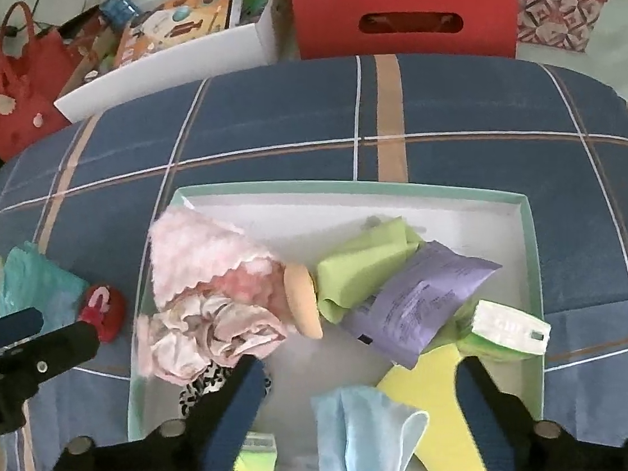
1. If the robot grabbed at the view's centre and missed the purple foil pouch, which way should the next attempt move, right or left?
Right
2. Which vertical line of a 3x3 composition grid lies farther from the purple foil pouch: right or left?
Left
